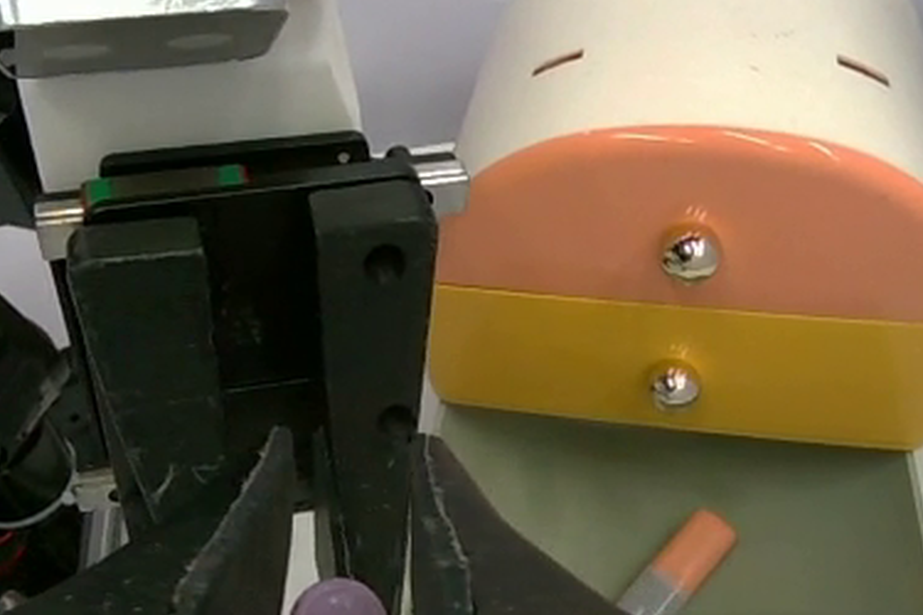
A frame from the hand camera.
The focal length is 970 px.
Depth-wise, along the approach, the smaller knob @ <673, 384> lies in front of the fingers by 16.2 cm.
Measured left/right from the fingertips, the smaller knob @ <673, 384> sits 12.2 cm to the right.
